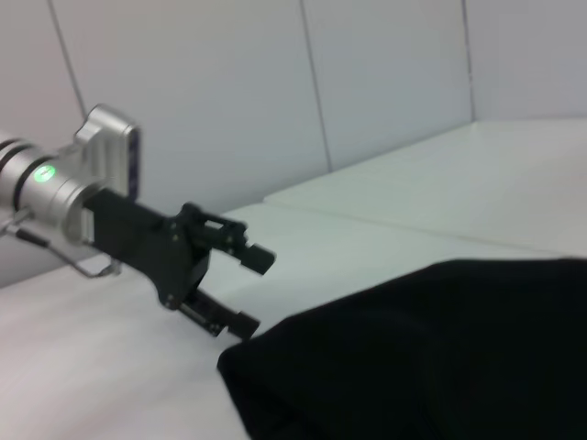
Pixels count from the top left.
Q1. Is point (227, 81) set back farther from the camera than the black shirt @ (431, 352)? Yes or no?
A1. yes

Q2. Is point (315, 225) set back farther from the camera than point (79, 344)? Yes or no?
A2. yes

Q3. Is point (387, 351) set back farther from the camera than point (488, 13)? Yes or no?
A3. no

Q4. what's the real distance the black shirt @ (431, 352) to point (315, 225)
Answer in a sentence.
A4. A string stretched from the black shirt @ (431, 352) to point (315, 225) would measure 367 millimeters.

